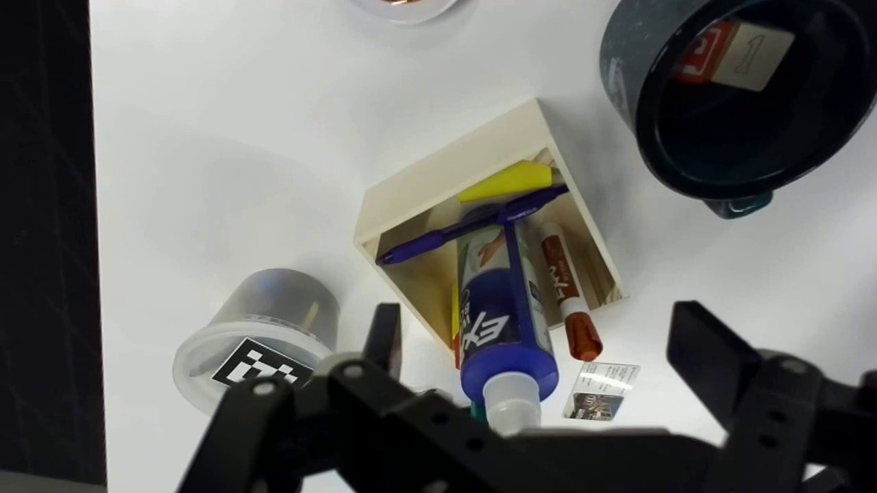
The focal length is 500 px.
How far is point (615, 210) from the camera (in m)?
0.358
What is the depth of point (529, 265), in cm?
31.1
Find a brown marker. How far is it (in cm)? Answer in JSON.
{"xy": [586, 346], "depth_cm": 27.4}
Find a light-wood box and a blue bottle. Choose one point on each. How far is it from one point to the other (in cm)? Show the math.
Light-wood box: at (412, 206), depth ~ 29.0 cm
Blue bottle: at (507, 355), depth ~ 24.8 cm
Gap across the image ~ 9.2 cm
Depth gap = 29.0 - 24.8 = 4.2 cm
Total distance = sqrt(gap across the image**2 + depth gap**2) = sqrt(9.2**2 + 4.2**2) = 10.1 cm
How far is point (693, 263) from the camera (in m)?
0.386
